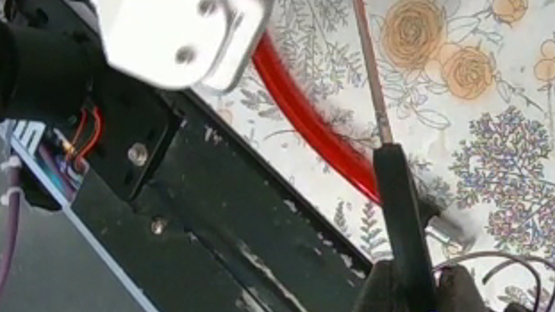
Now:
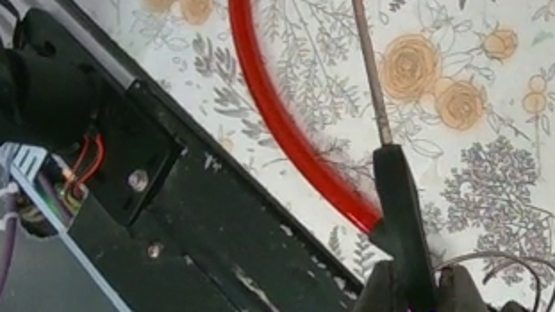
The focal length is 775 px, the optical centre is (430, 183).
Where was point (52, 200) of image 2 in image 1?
[54, 173]
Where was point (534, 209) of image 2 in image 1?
[547, 184]
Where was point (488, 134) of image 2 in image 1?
[497, 104]
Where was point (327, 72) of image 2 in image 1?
[327, 38]
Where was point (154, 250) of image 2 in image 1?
[157, 226]
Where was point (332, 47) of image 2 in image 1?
[331, 11]
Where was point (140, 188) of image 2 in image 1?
[139, 162]
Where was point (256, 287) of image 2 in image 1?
[261, 264]
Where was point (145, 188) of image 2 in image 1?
[145, 161]
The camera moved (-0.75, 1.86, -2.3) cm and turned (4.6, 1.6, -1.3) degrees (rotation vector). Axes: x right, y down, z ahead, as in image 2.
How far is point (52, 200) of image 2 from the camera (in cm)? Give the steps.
In image 1: (54, 173)
Lens distortion: small
With the camera's turn undone = (54, 173) rotated by (-4.6, -1.6, 1.3) degrees = (26, 227)
Parallax in y = 227 - 200 = 27 px
Pixels from centre = 227 - 183 = 44 px
Depth = (focal length * move down - pixels from centre * move ahead) / parallax = (775 * 1.86 - 44 * (-2.3)) / 27 = (1441.5 - (-101.2)) / 27 = 1542.7 / 27 = 57.1 cm
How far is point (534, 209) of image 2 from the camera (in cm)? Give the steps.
In image 1: (547, 184)
Lens distortion: small
With the camera's turn undone = (547, 184) rotated by (-4.6, -1.6, 1.3) degrees = (525, 249)
Parallax in y = 249 - 209 = 40 px
Pixels from centre = 249 - 183 = 66 px
Depth = (focal length * move down - pixels from centre * move ahead) / parallax = (775 * 1.86 - 66 * (-2.3)) / 40 = (1441.5 - (-151.8)) / 40 = 1593.3 / 40 = 39.8 cm
